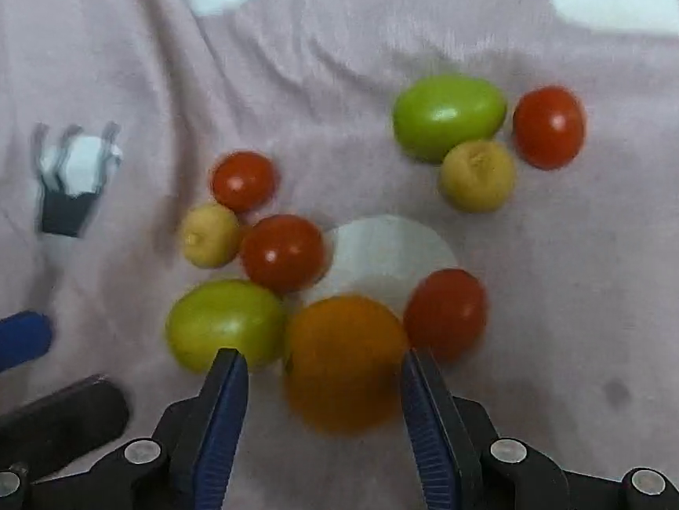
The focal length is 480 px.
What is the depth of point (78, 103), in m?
0.22
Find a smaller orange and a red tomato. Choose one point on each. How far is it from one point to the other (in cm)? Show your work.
Smaller orange: pixel (347, 344), depth ≈ 10.7 cm
Red tomato: pixel (447, 308), depth ≈ 13.1 cm
Offset across the image ≈ 2.9 cm
Depth offset = 13.1 - 10.7 = 2.4 cm
Total distance = √(offset across the image² + depth offset²) = √(2.9² + 2.4²) = 3.8 cm
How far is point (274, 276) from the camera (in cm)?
16.1
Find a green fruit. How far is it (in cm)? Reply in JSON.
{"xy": [447, 110], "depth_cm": 16.2}
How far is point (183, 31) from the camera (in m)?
0.21
